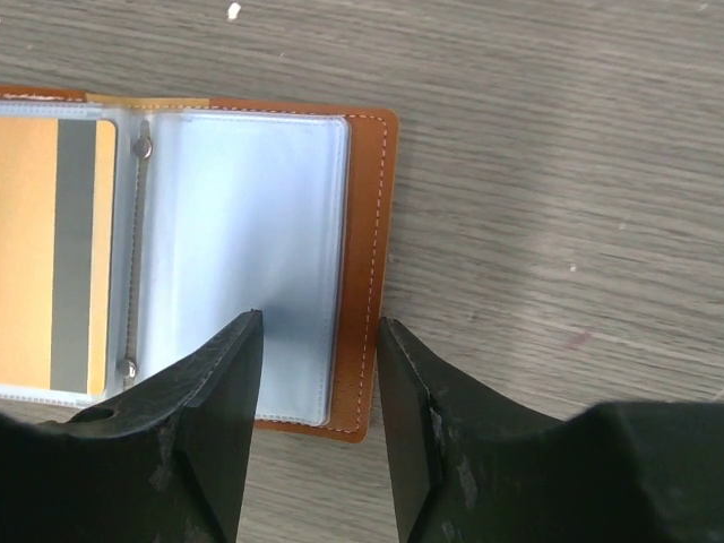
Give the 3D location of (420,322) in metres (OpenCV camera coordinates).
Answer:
(0.018, 0.017, 0.159)

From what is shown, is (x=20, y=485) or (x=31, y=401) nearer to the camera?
(x=20, y=485)

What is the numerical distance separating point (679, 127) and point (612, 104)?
0.021 m

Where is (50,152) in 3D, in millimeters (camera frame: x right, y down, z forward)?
(-96, -37, 143)

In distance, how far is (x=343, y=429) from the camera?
159mm

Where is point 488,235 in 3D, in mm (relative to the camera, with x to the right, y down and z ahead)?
(39, -11, 157)

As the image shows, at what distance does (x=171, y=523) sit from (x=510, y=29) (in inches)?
6.16

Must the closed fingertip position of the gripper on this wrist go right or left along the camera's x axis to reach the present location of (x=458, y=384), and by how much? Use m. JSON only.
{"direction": "right", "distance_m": 0.032}

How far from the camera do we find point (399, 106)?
15.4 centimetres

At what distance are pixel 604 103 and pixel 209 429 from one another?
0.477 feet

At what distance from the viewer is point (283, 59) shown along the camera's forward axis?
0.503 feet

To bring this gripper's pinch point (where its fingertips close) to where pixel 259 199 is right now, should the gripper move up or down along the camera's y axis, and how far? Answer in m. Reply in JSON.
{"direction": "up", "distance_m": 0.040}

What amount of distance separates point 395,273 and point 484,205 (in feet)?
0.114

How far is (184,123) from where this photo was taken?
14.9 centimetres

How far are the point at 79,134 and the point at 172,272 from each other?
5.0cm

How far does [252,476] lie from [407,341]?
8.3cm

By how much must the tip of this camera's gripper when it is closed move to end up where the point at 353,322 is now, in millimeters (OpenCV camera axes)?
(12, -1, 4)

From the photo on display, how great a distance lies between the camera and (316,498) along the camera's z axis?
0.536 feet

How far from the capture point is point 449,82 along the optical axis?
154 mm

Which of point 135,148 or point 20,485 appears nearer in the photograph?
point 20,485

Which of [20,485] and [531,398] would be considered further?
[531,398]

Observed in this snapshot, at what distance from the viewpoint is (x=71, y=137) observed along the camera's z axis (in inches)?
5.62

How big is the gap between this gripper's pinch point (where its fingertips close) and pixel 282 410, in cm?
3.1

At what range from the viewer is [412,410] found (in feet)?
0.287

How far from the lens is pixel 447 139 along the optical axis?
155 mm
